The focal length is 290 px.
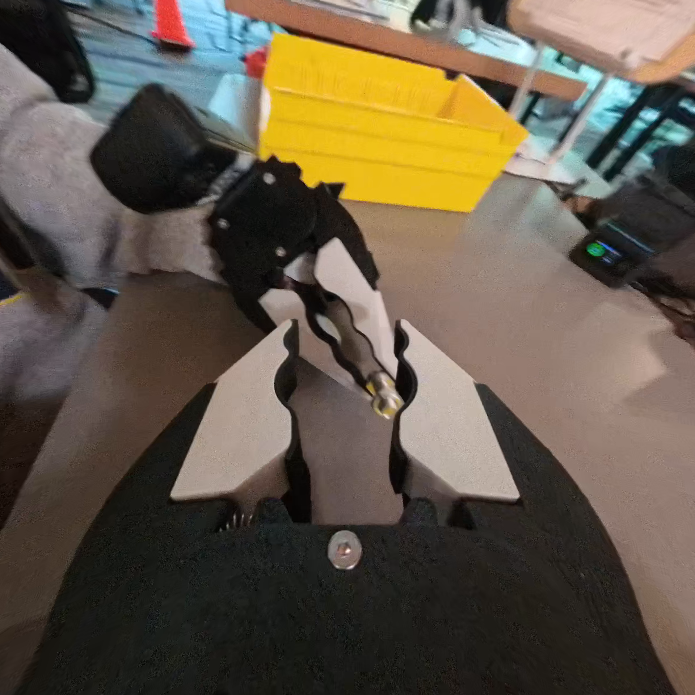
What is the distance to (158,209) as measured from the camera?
0.118 metres

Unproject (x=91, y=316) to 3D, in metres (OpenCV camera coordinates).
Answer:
(-0.207, -0.025, 0.236)

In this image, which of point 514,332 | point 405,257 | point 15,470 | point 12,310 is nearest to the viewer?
point 15,470

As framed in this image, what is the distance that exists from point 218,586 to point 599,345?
378mm

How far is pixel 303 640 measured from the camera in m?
0.041

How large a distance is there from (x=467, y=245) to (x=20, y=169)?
0.399 m

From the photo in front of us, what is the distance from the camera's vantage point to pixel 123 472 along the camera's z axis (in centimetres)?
16.3

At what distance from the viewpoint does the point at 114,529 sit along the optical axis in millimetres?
57

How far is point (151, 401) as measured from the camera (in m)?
0.186

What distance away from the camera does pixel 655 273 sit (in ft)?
1.315

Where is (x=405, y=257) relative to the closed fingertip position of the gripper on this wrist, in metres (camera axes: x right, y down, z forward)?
(0.065, -0.085, 0.168)

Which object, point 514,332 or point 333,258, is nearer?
point 333,258

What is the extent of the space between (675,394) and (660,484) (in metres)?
0.111

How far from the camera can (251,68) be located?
5.217ft

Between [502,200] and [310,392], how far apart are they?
43.6 centimetres

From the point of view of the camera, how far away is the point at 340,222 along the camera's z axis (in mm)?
173

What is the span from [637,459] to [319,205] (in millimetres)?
306

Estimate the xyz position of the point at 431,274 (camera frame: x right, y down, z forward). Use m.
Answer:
(0.090, -0.078, 0.312)

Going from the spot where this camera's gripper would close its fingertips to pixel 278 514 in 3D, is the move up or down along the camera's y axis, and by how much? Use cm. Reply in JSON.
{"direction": "down", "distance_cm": 4.7}

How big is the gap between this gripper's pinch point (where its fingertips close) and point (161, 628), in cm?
12.6

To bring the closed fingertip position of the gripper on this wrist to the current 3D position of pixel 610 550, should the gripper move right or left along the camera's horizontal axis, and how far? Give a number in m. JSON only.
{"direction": "right", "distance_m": 0.048}

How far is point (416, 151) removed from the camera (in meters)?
0.322

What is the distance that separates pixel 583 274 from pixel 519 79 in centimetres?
49.0

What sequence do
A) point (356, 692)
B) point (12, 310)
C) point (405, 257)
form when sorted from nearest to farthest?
point (356, 692)
point (12, 310)
point (405, 257)

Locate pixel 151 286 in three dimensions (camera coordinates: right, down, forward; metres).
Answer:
(-0.159, -0.049, 0.236)

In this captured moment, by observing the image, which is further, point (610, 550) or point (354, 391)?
point (354, 391)

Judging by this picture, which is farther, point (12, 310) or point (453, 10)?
point (453, 10)
